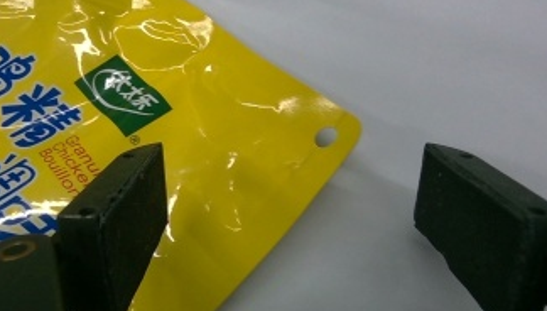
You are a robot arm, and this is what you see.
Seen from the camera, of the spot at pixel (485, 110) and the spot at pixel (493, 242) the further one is the spot at pixel (485, 110).
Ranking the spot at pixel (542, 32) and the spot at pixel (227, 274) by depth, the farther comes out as the spot at pixel (542, 32).
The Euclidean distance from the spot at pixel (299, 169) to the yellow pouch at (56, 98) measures 9 cm.
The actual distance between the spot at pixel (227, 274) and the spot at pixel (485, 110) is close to 10 cm.
